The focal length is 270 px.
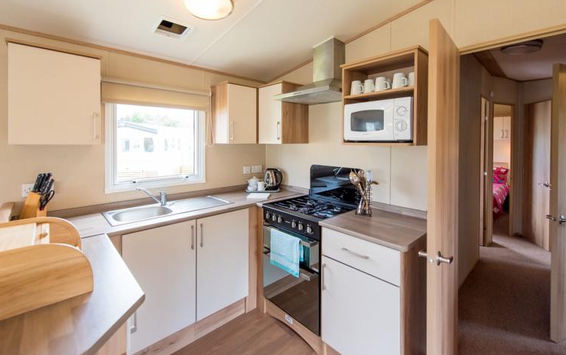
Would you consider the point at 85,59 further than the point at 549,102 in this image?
No

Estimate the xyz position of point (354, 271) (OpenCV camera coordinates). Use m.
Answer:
(0.43, 0.57, 1.63)

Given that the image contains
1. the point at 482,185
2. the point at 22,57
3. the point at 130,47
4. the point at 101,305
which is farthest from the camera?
the point at 482,185

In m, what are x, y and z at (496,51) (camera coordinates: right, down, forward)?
(2.09, -1.23, 2.62)

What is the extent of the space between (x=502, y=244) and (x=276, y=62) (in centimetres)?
386

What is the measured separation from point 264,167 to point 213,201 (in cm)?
95

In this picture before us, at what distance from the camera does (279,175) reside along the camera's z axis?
2981 mm

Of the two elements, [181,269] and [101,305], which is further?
[181,269]

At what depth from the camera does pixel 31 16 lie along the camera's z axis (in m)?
1.64

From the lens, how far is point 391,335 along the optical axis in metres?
1.48

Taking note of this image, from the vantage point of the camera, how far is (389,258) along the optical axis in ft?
4.81

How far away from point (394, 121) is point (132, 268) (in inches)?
74.7

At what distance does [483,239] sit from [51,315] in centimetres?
449

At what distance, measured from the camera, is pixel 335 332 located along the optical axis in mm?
1758

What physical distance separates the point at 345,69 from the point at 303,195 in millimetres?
1244

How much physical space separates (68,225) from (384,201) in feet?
6.66

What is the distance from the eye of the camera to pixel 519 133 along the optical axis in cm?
385

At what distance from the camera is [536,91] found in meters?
3.74

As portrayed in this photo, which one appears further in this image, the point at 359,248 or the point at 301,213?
the point at 301,213

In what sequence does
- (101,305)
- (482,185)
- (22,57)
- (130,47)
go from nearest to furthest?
(101,305) < (22,57) < (130,47) < (482,185)

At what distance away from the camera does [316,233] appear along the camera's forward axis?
6.06ft

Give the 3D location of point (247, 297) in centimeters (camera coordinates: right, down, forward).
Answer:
(-31, 105, 238)

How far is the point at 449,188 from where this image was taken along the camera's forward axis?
1.34 meters
